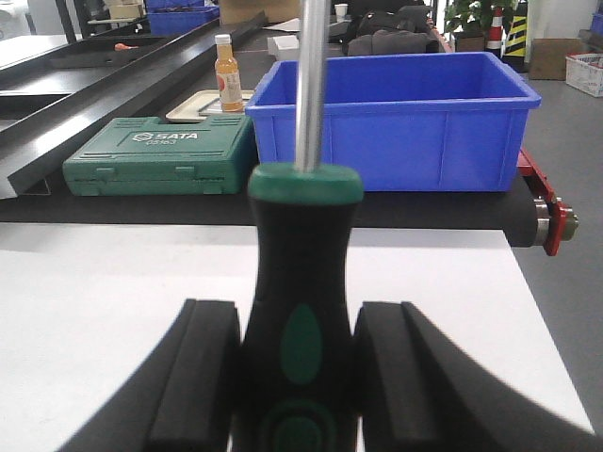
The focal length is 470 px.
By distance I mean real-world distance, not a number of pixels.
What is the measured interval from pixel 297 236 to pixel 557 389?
21.49 inches

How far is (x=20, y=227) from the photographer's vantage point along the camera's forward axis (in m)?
0.921

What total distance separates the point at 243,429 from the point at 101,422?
0.121 ft

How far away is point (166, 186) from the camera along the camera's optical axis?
2.950 feet

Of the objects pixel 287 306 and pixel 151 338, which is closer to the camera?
pixel 287 306

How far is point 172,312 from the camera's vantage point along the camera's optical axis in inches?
26.64

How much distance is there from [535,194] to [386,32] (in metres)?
0.887

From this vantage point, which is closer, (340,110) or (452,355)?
(452,355)

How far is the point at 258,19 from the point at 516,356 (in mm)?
2330

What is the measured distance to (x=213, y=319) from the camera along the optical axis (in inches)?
3.98

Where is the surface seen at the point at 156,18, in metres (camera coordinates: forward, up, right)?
(3.120, 1.285, -0.958)

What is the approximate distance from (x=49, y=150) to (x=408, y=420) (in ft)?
3.261

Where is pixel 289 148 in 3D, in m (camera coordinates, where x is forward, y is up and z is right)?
(0.832, 0.113, -0.021)

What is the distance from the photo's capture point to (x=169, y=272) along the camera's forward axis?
0.759 metres

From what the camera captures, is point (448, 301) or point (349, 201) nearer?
point (349, 201)

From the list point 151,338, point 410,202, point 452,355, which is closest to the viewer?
point 452,355

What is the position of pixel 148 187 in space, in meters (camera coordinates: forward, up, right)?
(0.903, 0.046, -0.295)

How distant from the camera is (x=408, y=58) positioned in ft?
3.392

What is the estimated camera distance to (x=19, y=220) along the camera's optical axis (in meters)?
0.936

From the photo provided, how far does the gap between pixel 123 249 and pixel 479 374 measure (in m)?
0.821

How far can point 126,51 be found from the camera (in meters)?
2.432

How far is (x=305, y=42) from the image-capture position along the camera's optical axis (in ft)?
0.438

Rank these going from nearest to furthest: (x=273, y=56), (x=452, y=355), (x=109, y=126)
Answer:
(x=452, y=355) → (x=109, y=126) → (x=273, y=56)
